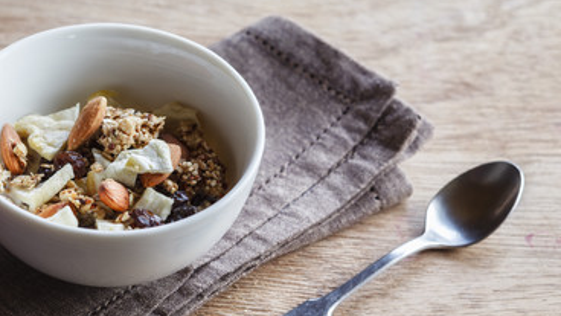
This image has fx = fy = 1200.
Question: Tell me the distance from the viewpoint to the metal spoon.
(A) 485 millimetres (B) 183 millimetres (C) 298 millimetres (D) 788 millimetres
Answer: A

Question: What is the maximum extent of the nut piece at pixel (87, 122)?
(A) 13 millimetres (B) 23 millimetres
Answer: B

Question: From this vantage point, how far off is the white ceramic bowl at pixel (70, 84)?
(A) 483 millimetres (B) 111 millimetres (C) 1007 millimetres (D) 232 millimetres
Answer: A

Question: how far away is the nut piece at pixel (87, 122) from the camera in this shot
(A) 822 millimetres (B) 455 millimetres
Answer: B

